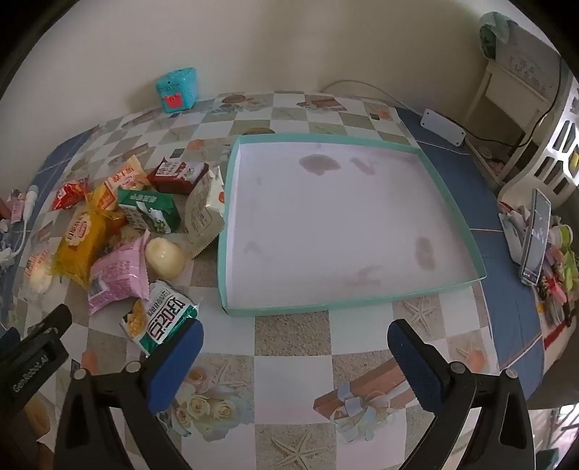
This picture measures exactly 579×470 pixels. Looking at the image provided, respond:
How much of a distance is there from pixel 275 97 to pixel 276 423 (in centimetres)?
53.9

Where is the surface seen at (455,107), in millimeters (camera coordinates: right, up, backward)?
(465, 425, -406)

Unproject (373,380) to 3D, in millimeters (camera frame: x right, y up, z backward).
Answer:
(71, -111, -165)

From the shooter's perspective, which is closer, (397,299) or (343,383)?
(343,383)

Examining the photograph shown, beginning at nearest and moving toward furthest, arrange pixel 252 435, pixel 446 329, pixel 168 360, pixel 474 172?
pixel 168 360, pixel 252 435, pixel 446 329, pixel 474 172

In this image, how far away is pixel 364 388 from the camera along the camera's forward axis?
161 mm

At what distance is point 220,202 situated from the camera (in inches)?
7.72

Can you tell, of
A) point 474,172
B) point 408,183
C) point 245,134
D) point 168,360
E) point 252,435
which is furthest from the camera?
point 474,172

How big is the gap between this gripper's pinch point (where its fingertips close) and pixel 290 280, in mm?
79

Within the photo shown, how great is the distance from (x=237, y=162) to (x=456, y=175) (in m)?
0.395

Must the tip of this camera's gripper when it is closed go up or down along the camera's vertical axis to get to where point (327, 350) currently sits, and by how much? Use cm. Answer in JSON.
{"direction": "down", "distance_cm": 4.6}

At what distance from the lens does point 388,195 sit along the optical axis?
270mm

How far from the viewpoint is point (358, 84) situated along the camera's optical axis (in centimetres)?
40.1

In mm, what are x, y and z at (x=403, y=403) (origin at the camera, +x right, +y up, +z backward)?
(100, -136, -152)

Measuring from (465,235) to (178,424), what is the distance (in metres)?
0.384

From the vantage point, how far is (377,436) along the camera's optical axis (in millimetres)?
136

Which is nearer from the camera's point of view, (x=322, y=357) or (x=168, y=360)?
(x=168, y=360)

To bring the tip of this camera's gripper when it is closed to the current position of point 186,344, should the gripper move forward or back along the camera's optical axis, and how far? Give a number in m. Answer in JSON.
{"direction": "back", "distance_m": 0.046}

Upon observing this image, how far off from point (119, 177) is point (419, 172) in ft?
1.471

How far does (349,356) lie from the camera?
0.178 m

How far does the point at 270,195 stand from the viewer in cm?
25.3

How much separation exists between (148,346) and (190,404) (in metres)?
0.061

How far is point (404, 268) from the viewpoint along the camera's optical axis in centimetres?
22.1

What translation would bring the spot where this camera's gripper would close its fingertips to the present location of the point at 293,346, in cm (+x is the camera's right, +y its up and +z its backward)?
(-0.1, -4.2, -5.1)

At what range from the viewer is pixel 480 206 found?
29.4cm

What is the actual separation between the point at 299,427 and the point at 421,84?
70.1 cm

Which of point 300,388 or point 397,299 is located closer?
point 300,388
